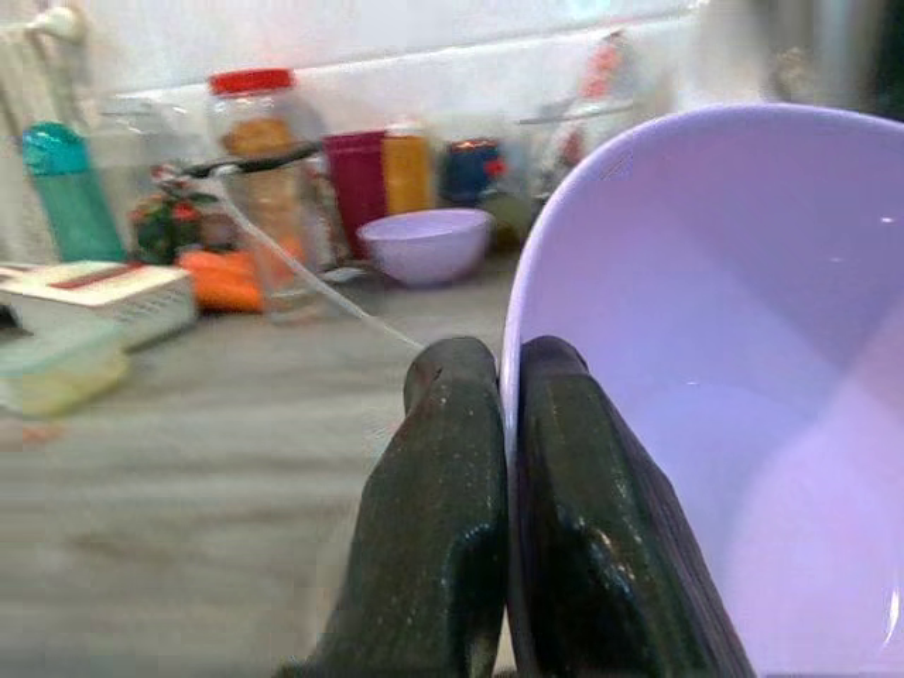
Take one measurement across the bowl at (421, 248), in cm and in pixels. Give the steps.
True size: about 12.7 cm
Endpoints: (370, 255), (488, 240)
Size in the image = sqrt((488 - 370)^2 + (255 - 240)^2) = 119 px
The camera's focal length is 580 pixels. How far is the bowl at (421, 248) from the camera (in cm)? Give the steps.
Distance from the camera = focal length * true size / size in the image = 580 * 12.7 / 119 = 61.9 cm
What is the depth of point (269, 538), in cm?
27.1
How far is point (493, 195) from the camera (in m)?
0.69
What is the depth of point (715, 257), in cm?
13.7
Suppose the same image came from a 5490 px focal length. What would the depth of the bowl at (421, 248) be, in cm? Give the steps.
Distance from the camera = focal length * true size / size in the image = 5490 * 12.7 / 119 = 585.9 cm
